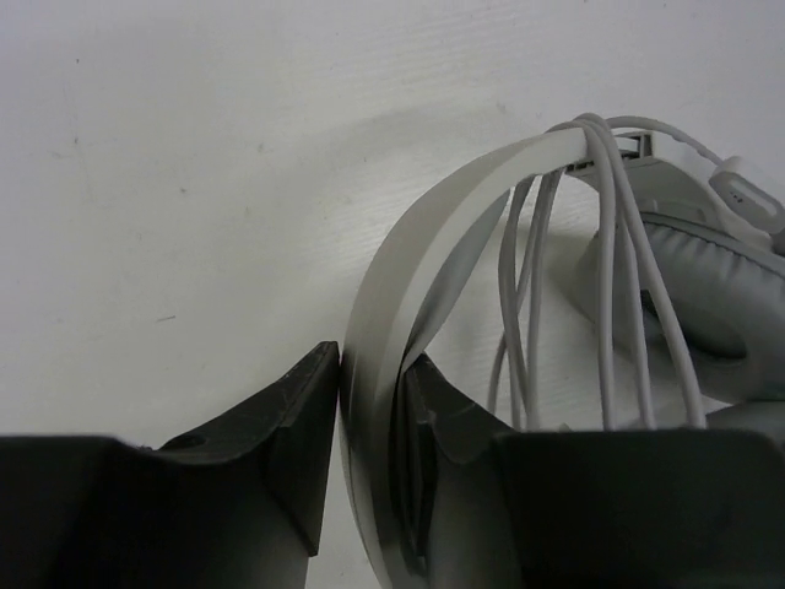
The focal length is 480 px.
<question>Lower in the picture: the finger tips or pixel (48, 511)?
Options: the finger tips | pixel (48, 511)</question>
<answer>pixel (48, 511)</answer>
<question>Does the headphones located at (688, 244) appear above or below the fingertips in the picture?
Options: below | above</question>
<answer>above</answer>
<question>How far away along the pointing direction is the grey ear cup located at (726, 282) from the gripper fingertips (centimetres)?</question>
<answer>2.7 cm</answer>
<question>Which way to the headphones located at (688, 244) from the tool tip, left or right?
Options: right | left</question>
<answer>right</answer>
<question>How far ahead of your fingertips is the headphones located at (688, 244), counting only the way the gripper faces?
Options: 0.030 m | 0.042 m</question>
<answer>0.042 m</answer>
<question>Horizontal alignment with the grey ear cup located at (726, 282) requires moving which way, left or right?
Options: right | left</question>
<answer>right</answer>
